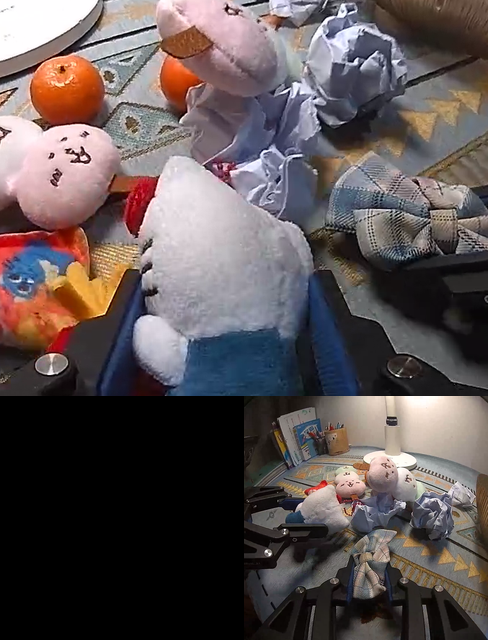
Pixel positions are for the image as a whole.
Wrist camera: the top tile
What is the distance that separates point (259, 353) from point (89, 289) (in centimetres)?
6.8

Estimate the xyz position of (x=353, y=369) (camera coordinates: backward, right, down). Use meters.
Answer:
(-0.082, 0.022, 0.034)

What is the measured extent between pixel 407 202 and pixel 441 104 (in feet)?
0.45

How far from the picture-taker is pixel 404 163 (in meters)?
0.22

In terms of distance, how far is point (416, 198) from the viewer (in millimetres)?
157

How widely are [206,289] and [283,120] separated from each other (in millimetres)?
99

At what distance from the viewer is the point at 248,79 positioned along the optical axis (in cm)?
15.5

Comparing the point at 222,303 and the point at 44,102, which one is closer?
the point at 222,303

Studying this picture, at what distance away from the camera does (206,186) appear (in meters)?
0.11

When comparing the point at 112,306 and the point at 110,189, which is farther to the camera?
the point at 110,189

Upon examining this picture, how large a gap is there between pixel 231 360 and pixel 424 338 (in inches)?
4.08

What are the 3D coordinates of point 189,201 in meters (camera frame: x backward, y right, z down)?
(-0.108, -0.013, 0.001)

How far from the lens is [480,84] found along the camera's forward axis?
277 mm

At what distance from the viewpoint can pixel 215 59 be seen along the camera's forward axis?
149mm

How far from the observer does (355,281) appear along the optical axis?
178 mm

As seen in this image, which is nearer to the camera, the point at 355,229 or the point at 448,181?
the point at 355,229

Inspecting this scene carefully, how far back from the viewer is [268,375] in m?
0.09
